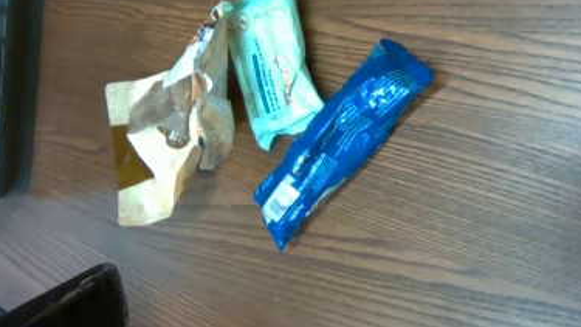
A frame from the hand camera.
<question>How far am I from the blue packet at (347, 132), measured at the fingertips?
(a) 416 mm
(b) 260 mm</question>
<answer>b</answer>
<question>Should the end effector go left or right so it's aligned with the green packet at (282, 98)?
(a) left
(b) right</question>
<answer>a</answer>
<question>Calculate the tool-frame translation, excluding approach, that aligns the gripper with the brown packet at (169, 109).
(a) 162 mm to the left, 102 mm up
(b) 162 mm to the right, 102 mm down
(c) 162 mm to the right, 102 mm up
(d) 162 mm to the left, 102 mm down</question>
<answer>d</answer>
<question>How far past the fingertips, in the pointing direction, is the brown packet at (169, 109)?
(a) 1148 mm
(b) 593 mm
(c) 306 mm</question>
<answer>c</answer>
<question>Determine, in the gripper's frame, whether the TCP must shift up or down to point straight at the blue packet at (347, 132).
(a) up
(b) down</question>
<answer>b</answer>
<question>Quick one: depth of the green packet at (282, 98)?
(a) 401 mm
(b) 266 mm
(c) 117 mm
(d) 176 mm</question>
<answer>a</answer>
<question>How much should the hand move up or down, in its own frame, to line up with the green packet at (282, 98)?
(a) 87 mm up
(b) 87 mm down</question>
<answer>b</answer>
